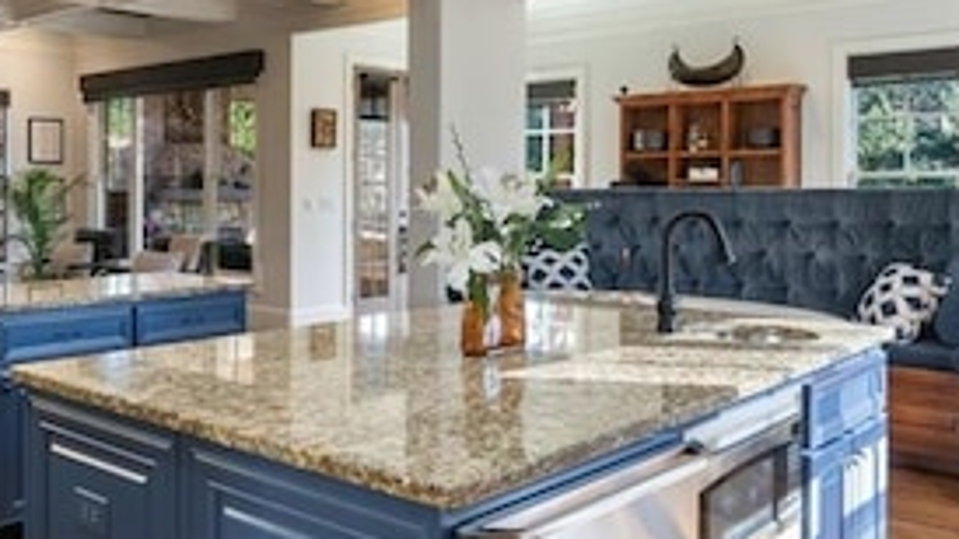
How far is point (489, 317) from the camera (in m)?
2.480
